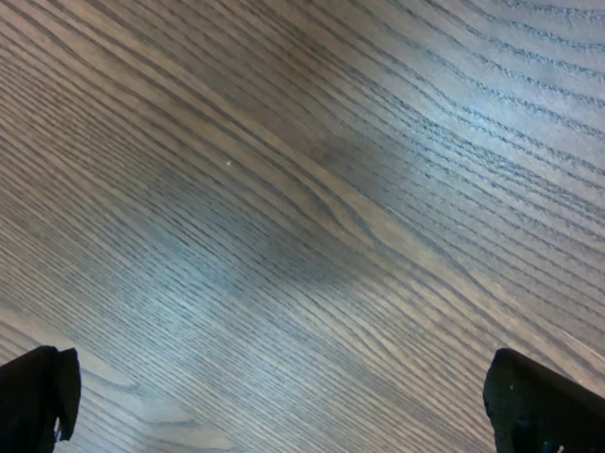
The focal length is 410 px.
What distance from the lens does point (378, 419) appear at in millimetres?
223

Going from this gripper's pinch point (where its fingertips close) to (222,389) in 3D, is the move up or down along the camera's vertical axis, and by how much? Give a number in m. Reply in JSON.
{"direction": "down", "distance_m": 0.057}

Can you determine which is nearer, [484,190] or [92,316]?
[484,190]

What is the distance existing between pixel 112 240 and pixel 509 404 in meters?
0.18

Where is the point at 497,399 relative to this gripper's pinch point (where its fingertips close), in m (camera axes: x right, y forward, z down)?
(0.052, -0.001, 0.004)

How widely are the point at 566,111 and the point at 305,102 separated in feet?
0.34

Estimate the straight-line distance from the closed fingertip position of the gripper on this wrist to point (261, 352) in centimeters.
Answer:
12.5

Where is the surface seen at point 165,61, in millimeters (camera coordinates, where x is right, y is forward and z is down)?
(-59, 172, -72)

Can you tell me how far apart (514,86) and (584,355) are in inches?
5.18

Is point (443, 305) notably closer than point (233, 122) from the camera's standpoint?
No

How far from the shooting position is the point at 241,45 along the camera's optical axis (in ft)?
0.55

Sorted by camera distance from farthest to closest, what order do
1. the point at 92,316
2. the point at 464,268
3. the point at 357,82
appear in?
1. the point at 92,316
2. the point at 464,268
3. the point at 357,82

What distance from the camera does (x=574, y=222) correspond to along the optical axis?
7.27 inches

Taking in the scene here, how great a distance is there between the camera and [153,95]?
17.6 centimetres

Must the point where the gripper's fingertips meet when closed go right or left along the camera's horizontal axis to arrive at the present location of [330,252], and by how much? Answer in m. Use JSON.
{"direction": "right", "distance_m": 0.022}

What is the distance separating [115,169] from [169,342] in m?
0.10

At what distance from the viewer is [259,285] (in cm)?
20.2

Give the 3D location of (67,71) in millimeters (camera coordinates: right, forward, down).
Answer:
(-106, 175, -70)

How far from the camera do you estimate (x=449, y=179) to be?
181 mm

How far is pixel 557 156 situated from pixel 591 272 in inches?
2.22

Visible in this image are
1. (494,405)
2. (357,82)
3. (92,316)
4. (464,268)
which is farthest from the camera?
(92,316)

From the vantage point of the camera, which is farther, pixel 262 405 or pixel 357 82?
pixel 262 405

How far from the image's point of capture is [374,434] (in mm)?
226

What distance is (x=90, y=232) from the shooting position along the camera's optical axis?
19.9 cm

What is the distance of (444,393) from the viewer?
8.48 inches

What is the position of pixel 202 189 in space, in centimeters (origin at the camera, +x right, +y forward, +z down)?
(-4.7, 18.9, -1.7)

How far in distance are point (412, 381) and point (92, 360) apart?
0.18m
